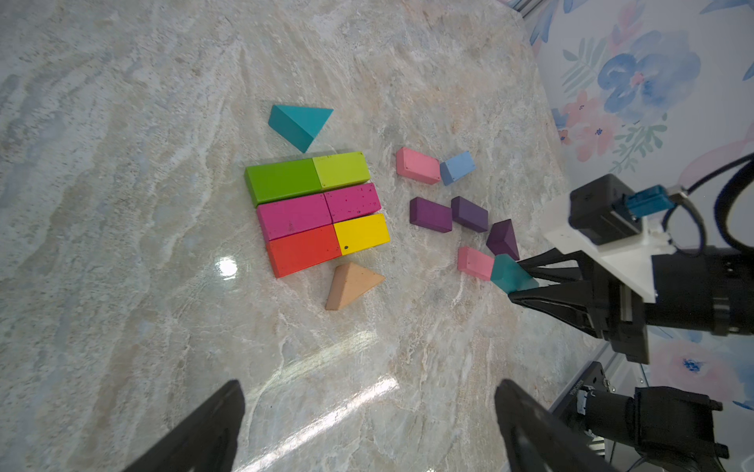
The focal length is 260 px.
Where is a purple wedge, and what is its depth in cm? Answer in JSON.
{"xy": [503, 240], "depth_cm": 36.9}
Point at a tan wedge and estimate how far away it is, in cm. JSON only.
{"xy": [350, 286], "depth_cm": 23.1}
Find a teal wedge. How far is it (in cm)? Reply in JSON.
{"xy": [300, 124], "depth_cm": 23.5}
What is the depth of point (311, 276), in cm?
24.4
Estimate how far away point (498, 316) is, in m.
0.373
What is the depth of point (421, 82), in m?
0.382
